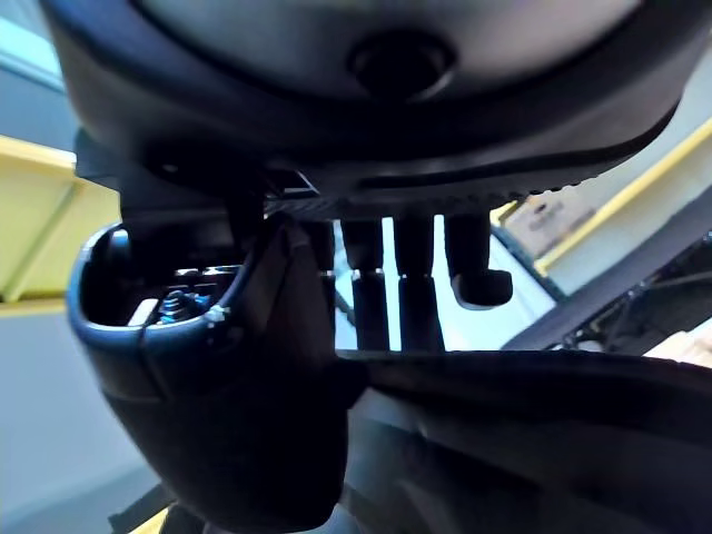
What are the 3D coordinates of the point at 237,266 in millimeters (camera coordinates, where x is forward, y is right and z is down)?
(65, -24, -1)

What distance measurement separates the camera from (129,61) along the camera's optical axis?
0.047 meters

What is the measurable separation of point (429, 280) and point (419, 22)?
0.102 m

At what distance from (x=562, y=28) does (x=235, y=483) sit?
3.60 inches

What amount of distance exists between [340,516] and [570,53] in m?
0.107

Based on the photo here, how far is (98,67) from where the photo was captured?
0.156ft

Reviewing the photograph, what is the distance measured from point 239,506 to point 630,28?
0.102 m

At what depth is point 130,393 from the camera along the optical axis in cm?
5.4

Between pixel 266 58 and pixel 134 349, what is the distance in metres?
0.047

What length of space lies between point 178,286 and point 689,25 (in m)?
0.089

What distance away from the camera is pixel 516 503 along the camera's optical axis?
62 millimetres

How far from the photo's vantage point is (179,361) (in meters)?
0.051

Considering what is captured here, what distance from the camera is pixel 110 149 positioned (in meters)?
0.062

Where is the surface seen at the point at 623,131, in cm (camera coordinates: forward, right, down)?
(6.3, 4.9, -2.6)

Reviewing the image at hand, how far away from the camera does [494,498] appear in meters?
0.065

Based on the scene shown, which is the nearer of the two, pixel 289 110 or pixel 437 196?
pixel 289 110

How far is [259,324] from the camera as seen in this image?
60mm

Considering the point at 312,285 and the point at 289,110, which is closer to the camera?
the point at 289,110

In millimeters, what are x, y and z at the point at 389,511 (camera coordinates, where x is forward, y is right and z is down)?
(79, 6, 56)

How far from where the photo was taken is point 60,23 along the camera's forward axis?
4.3 cm
